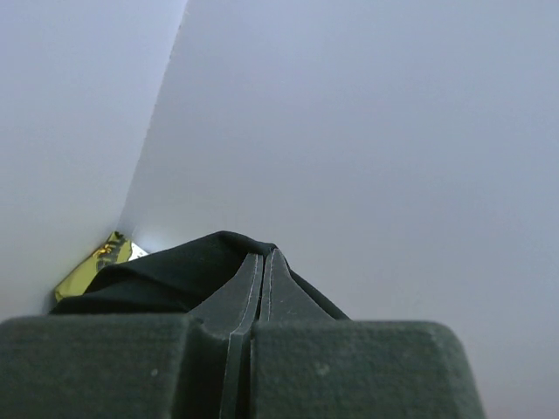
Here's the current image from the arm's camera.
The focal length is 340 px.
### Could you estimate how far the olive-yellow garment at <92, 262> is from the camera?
706 mm.

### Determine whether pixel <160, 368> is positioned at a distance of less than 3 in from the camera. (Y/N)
Y.

